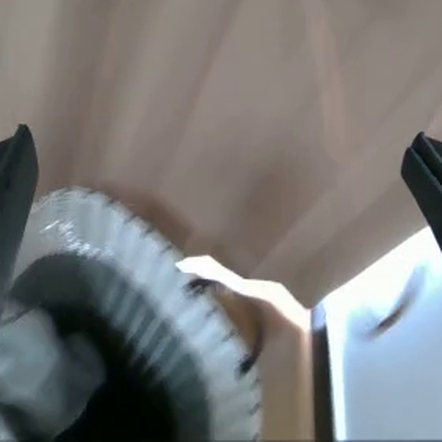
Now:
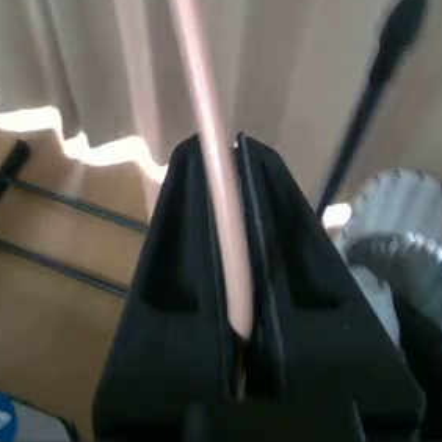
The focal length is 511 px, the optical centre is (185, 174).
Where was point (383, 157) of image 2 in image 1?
[81, 165]
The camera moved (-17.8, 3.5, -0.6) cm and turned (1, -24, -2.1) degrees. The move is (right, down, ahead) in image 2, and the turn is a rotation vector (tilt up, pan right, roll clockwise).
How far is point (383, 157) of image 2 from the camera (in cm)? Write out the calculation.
Match in image 1: (81, 165)
Lens distortion: small
Corrected for the turn = (81, 165) rotated by (-1, 24, 2.1) degrees = (298, 174)
Parallax in x = 298 - 383 = -85 px
Pixels from centre = 298 - 185 = 113 px
Depth = (focal length * move right - pixels from centre * move ahead) / parallax = (511 * (-17.8) - 113 * (-0.6)) / (-85) = (-9095.8 - (-67.8)) / (-85) = -9028 / (-85) = 106.2 cm
